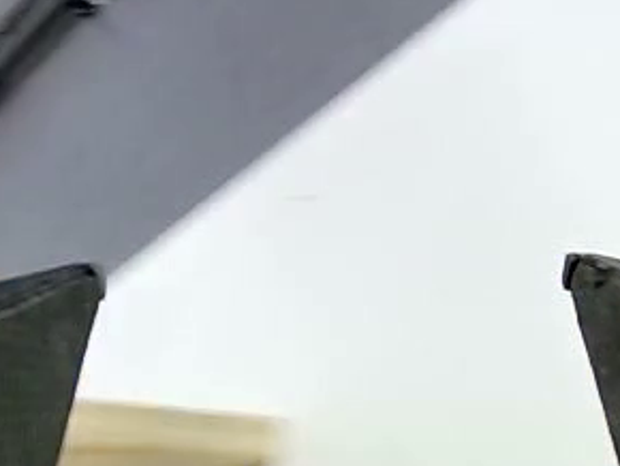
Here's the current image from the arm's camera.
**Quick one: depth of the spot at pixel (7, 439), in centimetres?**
7.6cm

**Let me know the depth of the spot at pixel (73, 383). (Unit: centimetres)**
9.5cm

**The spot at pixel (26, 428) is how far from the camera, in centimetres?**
8.1cm

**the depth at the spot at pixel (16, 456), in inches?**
3.1in

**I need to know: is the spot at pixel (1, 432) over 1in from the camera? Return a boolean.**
true

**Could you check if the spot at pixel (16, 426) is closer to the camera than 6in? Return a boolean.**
true

